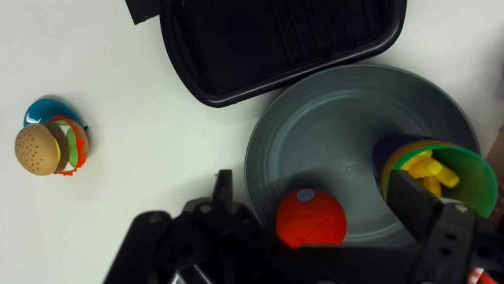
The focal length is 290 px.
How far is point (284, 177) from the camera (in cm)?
37.3
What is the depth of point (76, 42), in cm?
38.1
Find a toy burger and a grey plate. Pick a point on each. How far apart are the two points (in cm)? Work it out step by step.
Toy burger: pixel (51, 148), depth ~ 34.9 cm
Grey plate: pixel (357, 103), depth ~ 33.6 cm
Offset across the image ~ 36.8 cm
Depth offset = 34.9 - 33.6 = 1.3 cm
Distance = sqrt(offset across the image**2 + depth offset**2) = sqrt(36.8**2 + 1.3**2) = 36.8 cm
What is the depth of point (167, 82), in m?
0.374
